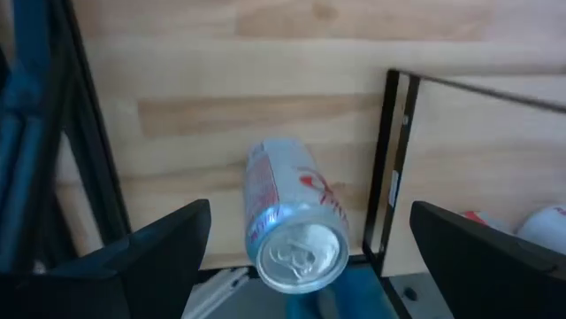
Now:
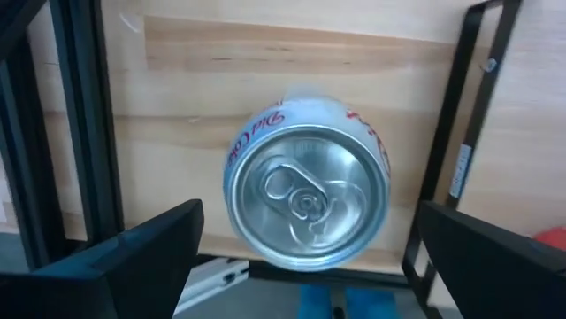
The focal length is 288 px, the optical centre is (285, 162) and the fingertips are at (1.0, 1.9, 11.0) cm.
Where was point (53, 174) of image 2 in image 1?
[69, 230]
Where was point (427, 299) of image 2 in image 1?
[381, 270]
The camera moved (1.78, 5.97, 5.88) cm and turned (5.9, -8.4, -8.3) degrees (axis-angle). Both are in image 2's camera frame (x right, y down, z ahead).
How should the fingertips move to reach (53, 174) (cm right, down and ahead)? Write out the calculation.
Same point in image 1: (69, 230)
Lens distortion: small
With the camera's turn undone = (69, 230) rotated by (-5.9, 8.4, 8.3) degrees = (116, 227)
Shift in x = 116 − 53 = 63 px
Pixels from centre = 116 − 285 = -169 px
Depth = (focal length × move right − pixels from centre × move ahead) ÷ shift = (288 × 1.78 − (-169) × 5.88) ÷ 63 = (512.64 − (-993.72)) ÷ 63 = 1506.36 ÷ 63 = 23.9 cm
Right of the camera ≈ -19.6 cm
Down from the camera ≈ 1.0 cm
Offset = (right, down, depth) − fingertips = (-19.6, 1.0, 23.9) − (1.0, 1.9, 11.0) = (-20.6, -0.9, 12.9) cm
If I closed now, would that point be between the fingertips? no
